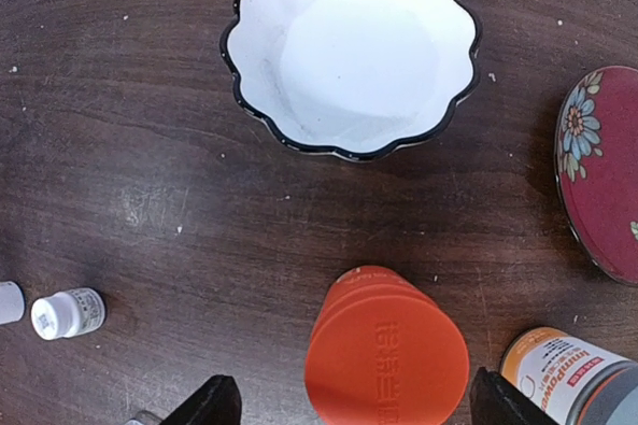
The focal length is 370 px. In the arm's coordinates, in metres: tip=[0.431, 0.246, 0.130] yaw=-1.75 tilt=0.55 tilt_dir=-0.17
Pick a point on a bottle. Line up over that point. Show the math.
Bottle: at (70, 313)
Spot straight below the gripper: (355, 385)
Error right in the picture ≈ -0.172 m
Error up in the picture ≈ -0.001 m
Picture right, in the arm's axes = (cos(yaw), sin(yaw)) = (cos(-1.75), sin(-1.75)) = (-0.178, -0.984)
Picture up, in the arm's axes = (-sin(yaw), cos(yaw)) = (0.984, -0.178)
Move = error right × picture right + error up × picture up = -0.172 × (-0.178, -0.984) + (-0.001) × (0.984, -0.178) = (0.030, 0.169) m
New position = tip + move = (0.431, 0.246) + (0.030, 0.169) = (0.461, 0.415) m
Length of the move = √(0.030² + 0.169²) = 0.172 m
Lined up before moving (within 0.02 m)? 0.172 ≥ 0.02, so no
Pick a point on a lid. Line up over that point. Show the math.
Lid: at (622, 128)
Spot straight below the gripper: (355, 385)
Error right in the picture ≈ 0.197 m
Error up in the picture ≈ 0.120 m
Picture right, in the arm's axes = (cos(yaw), sin(yaw)) = (cos(-1.75), sin(-1.75)) = (-0.178, -0.984)
Picture up, in the arm's axes = (-sin(yaw), cos(yaw)) = (0.984, -0.178)
Move = error right × picture right + error up × picture up = 0.197 × (-0.178, -0.984) + 0.120 × (0.984, -0.178) = (0.083, -0.215) m
New position = tip + move = (0.431, 0.246) + (0.083, -0.215) = (0.514, 0.031) m
Length of the move = √(0.083² + (-0.215)²) = 0.230 m
Lined up before moving (within 0.02 m)? 0.230 ≥ 0.02, so no
